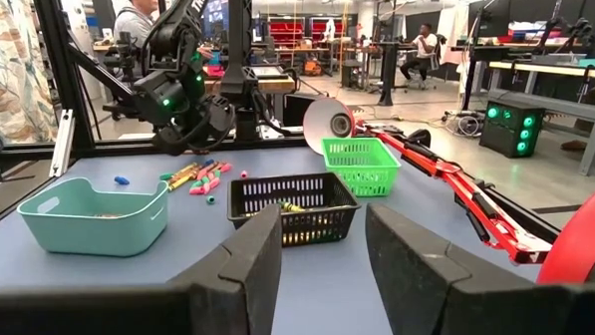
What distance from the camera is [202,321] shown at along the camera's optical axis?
3.9 cm

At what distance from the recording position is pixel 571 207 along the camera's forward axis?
2.257 metres

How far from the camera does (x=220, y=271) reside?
6.2 centimetres

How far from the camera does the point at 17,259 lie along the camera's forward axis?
0.367 meters

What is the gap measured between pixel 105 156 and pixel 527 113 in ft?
11.737

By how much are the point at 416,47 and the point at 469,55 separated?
0.891 m

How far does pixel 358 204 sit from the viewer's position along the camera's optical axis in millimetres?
381

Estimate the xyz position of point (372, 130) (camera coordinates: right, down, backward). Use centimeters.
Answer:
(16.4, -8.2, -71.5)

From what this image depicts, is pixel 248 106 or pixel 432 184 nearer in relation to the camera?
pixel 432 184

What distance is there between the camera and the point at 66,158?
2.103ft

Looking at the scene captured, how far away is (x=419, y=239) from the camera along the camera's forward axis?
7.7 cm

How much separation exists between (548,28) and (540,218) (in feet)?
12.886

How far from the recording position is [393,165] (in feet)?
1.674

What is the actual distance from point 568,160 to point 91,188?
13.072 ft

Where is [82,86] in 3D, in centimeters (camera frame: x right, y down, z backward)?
(-45.9, -17.3, -67.7)

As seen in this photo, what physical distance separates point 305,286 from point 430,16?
4.810m

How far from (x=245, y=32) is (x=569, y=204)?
105.71 inches

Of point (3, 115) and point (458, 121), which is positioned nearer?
point (3, 115)

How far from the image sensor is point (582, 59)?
2.891 metres

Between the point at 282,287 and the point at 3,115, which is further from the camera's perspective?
the point at 3,115

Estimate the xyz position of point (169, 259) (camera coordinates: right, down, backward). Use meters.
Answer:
(-0.148, 0.107, -0.370)

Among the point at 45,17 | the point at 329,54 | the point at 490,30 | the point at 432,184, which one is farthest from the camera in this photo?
the point at 329,54

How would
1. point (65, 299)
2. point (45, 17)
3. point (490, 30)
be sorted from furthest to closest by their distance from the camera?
point (490, 30) > point (45, 17) > point (65, 299)
